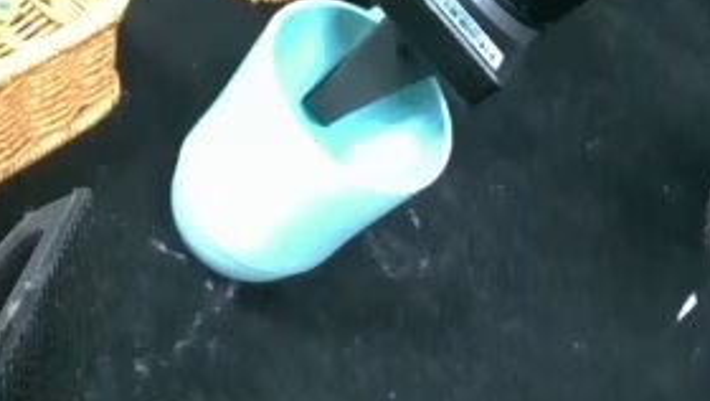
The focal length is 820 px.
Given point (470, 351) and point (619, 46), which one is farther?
point (619, 46)

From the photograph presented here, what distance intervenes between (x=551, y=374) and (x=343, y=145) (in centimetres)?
14.9

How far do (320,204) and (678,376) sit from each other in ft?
0.72

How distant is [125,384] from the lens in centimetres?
32.1

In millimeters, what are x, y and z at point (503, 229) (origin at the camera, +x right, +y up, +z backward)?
(75, -15, -418)

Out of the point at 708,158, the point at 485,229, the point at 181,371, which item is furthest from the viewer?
the point at 708,158

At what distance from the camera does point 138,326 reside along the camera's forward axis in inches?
13.20

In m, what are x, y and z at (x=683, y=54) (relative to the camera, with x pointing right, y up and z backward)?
(0.212, 0.094, -0.537)

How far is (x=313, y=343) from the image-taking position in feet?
1.16

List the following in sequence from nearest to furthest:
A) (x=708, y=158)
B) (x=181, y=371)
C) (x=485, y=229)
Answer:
1. (x=181, y=371)
2. (x=485, y=229)
3. (x=708, y=158)

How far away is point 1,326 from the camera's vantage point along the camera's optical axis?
96mm

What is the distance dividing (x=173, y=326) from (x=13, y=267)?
9.39 inches

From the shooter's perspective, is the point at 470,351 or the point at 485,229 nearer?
the point at 470,351

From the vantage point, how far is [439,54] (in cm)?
26.0

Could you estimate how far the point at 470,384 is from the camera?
363mm

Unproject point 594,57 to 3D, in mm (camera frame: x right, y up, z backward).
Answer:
(148, 88, -514)

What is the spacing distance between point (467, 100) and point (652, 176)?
0.802ft

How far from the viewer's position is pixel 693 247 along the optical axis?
44.7cm

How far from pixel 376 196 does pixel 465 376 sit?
0.13 m

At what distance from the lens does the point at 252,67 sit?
10.96 inches

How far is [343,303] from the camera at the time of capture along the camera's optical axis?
368 mm

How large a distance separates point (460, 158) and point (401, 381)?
135 mm

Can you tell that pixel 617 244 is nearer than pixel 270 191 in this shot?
No
